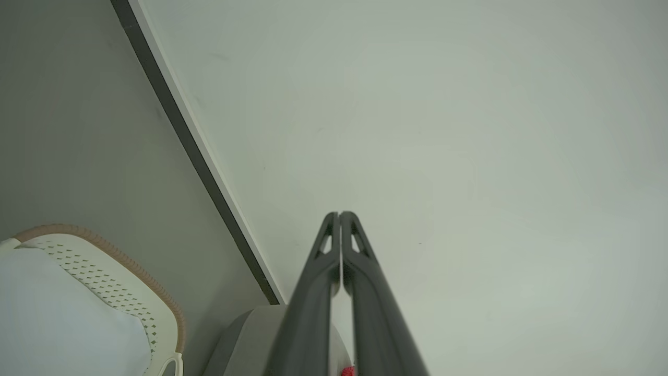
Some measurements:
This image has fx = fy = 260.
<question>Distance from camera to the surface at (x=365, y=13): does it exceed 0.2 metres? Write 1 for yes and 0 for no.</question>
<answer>1</answer>
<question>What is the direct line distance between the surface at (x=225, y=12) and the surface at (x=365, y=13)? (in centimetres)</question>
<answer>Roughly 25.8 centimetres</answer>
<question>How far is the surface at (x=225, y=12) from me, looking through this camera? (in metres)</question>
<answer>Roughly 0.460 metres</answer>
